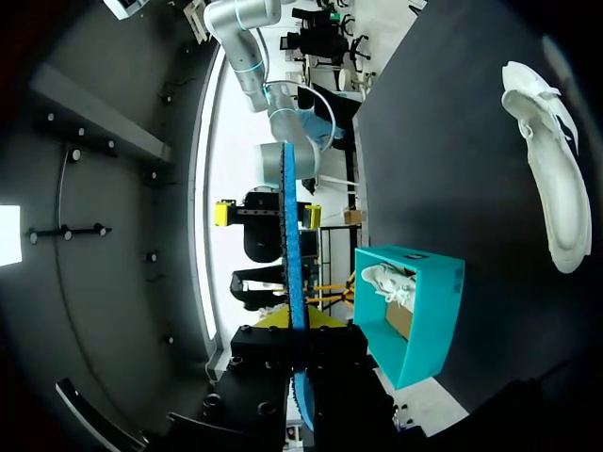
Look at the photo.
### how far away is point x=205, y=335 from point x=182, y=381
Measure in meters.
Roughly 1.135 meters.

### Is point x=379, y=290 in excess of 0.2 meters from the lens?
Yes.

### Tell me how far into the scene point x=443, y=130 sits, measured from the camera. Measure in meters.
Point x=443, y=130 sits about 0.330 meters away.

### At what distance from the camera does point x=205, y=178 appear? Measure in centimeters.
Around 310.9 centimeters.

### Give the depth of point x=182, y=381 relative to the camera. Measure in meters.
About 2.321 meters.

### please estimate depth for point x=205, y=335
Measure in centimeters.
It's 284.8 centimeters away.

